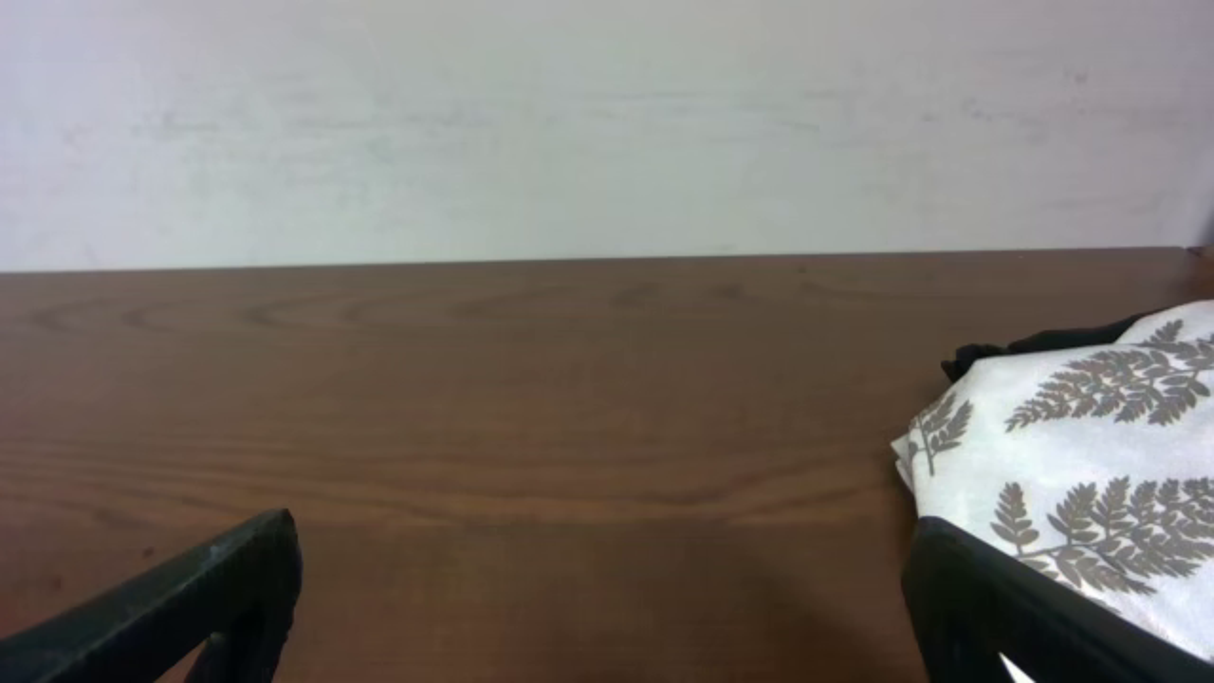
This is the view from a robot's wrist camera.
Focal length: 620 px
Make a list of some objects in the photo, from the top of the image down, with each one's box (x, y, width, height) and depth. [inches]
white leaf-print cloth: [893, 302, 321, 356]; 9.5 in
black cloth: [941, 311, 214, 72]; 13.1 in

